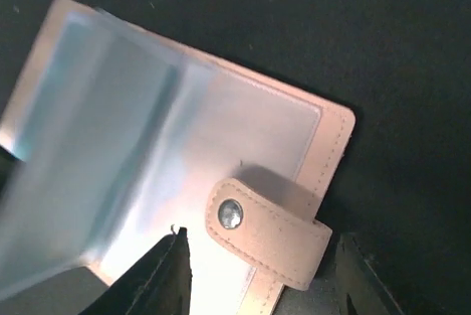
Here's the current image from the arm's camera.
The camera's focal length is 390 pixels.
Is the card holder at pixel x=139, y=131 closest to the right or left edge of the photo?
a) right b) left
b)
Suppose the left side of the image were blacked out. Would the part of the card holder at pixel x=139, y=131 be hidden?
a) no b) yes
b)
